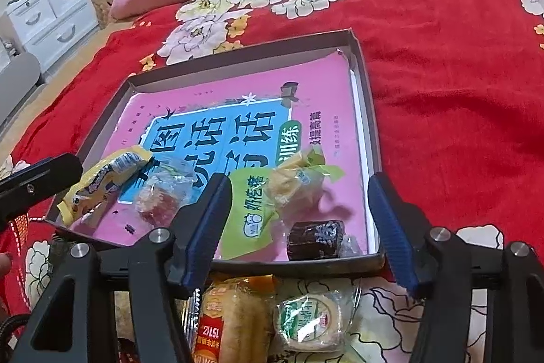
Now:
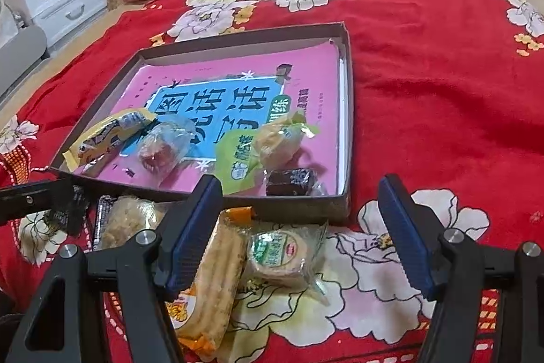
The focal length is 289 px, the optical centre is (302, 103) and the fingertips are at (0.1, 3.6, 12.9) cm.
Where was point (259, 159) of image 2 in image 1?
[274, 209]
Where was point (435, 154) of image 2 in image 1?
[471, 178]
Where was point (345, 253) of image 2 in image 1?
[384, 312]
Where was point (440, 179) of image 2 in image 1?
[480, 209]
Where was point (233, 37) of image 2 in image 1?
[228, 55]
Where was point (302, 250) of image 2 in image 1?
[336, 318]
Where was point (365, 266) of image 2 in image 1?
[408, 326]
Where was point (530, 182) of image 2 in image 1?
out of view
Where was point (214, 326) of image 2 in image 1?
out of view
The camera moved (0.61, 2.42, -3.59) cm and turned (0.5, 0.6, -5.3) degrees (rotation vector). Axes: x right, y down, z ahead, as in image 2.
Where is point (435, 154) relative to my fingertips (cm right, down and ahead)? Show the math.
Match in image 1: (471, 178)
Lens distortion: too large to triangulate
Depth ≈ 20.1 cm
Right of the camera ≈ 10.1 cm
Down from the camera ≈ 3.8 cm
From the fingertips = (right, down, depth) - fingertips = (10.1, 3.8, 20.1) - (0.1, 3.6, 12.9) = (10.0, 0.2, 7.2) cm
Would closing now pinch that exact spot? no
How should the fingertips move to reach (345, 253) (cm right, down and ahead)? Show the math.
Match in image 1: (384, 312)
Lens distortion: too large to triangulate
Depth ≈ 15.1 cm
Right of the camera ≈ 2.5 cm
Down from the camera ≈ 8.7 cm
From the fingertips = (right, down, depth) - fingertips = (2.5, 8.7, 15.1) - (0.1, 3.6, 12.9) = (2.4, 5.1, 2.2) cm
Would closing now pinch that exact spot? no
